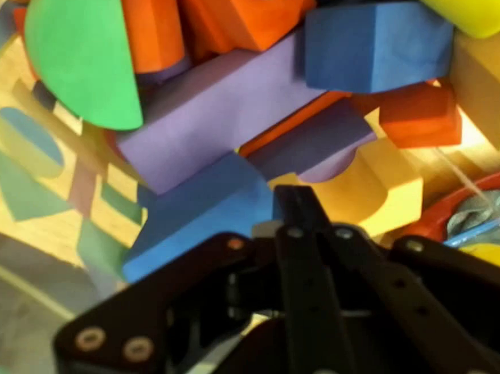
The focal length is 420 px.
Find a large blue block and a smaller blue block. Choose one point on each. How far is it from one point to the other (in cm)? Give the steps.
Large blue block: pixel (203, 215), depth ~ 19.5 cm
Smaller blue block: pixel (377, 47), depth ~ 18.5 cm
Offset in the image plane ~ 10.8 cm
Depth offset = 19.5 - 18.5 = 1.0 cm
Distance = sqrt(offset in the image plane**2 + depth offset**2) = sqrt(10.8**2 + 1.0**2) = 10.8 cm
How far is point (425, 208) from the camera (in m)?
0.39
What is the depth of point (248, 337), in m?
0.09
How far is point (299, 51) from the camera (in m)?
0.21
